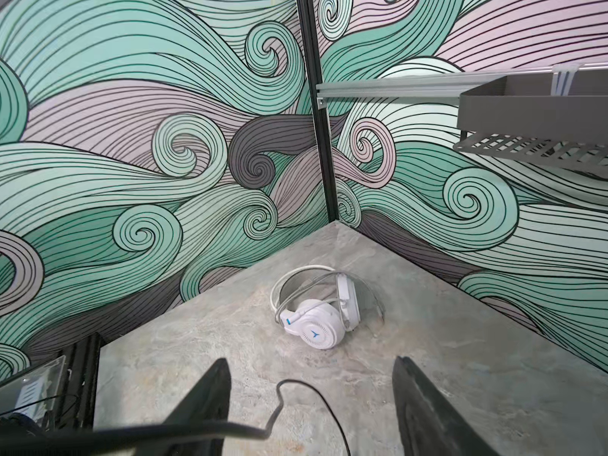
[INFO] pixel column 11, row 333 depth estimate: 574 millimeters
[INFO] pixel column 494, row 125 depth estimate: 271 millimeters
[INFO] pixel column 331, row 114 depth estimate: 740 millimeters
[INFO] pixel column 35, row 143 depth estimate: 493 millimeters
